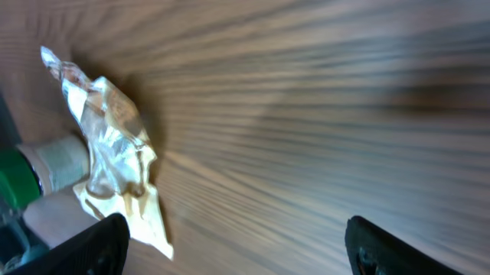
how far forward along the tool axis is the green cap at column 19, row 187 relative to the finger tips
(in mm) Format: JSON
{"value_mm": 141}
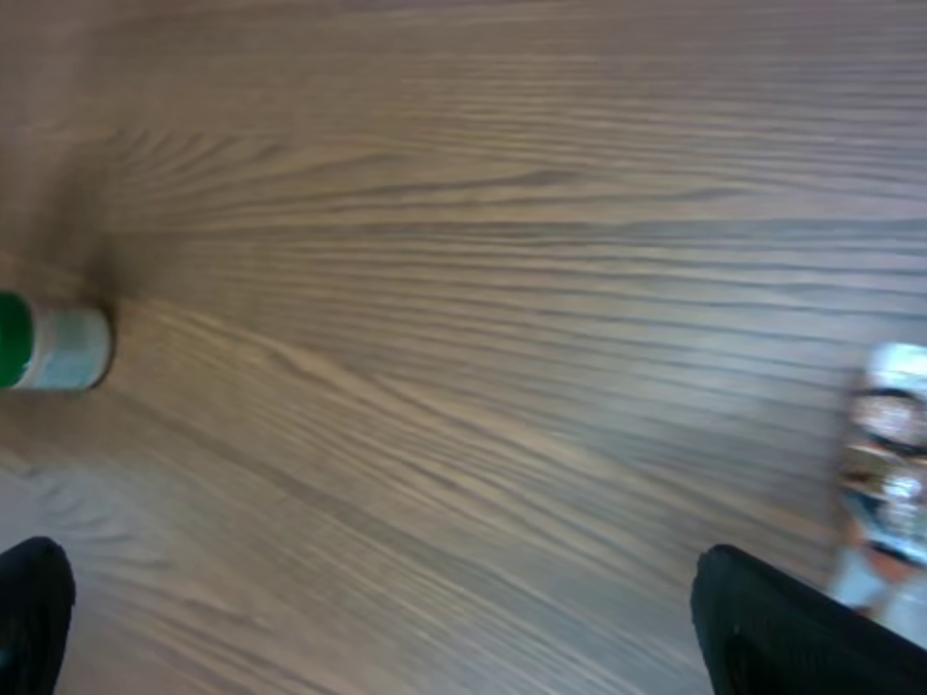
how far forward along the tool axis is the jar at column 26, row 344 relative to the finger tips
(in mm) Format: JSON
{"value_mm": 293}
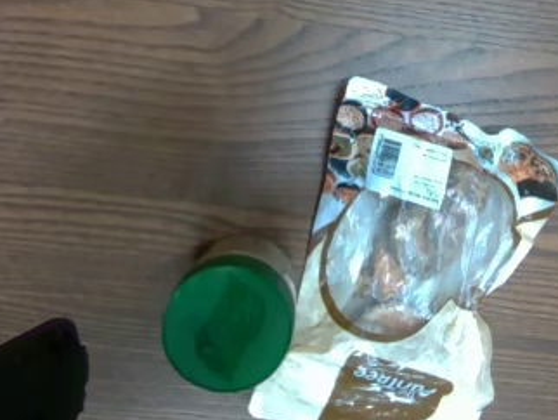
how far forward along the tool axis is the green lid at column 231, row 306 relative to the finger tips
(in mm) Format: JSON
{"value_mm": 148}
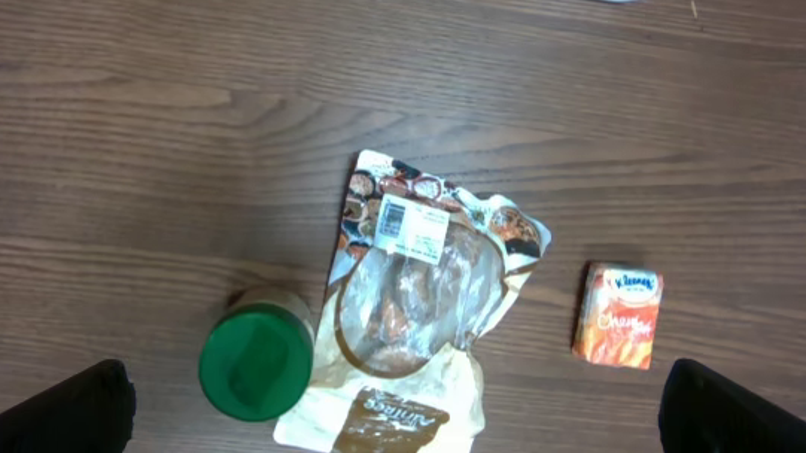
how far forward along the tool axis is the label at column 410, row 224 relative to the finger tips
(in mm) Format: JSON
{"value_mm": 233}
